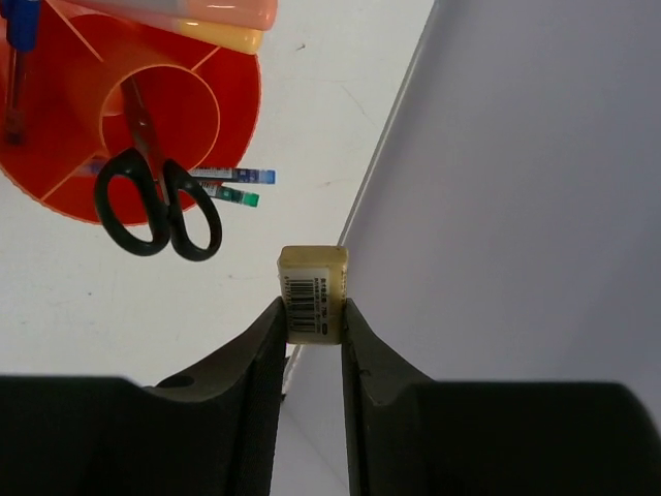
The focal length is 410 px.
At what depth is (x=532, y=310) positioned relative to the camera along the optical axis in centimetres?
45.9

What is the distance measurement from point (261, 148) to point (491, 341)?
1.164ft

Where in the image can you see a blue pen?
(14, 62)

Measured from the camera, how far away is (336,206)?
0.555 meters

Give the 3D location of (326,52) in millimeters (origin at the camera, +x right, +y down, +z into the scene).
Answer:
(-4, -199, 397)

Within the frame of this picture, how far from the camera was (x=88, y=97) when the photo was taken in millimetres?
196

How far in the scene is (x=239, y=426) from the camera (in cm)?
7.4

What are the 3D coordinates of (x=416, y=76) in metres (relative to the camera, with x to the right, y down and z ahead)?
(0.109, -0.225, 0.510)

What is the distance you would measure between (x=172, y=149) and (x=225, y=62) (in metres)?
0.072

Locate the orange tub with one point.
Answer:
(235, 102)

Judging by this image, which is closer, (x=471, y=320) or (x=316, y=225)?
(x=471, y=320)

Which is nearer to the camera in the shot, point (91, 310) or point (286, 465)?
point (91, 310)

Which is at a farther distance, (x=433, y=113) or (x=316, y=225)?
(x=316, y=225)

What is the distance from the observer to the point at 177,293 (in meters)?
0.447

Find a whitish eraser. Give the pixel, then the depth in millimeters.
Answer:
[314,279], 127 millimeters

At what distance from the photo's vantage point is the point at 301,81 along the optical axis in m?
0.396

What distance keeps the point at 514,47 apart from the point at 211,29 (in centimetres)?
35.9

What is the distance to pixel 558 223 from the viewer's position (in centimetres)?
42.8

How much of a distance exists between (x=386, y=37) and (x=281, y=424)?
0.679 meters

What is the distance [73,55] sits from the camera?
0.201 metres
